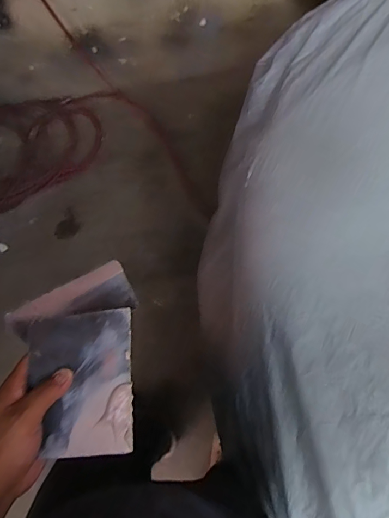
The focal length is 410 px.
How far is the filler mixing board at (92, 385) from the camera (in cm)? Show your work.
Edges: (79, 313), (79, 456)
Actual size ≈ 14.4 cm
Size in pixels = 456 − 313 = 143 px
Distance = focal length × actual size ÷ size in pixels = 410 × 14.4 ÷ 143 = 41.3 cm
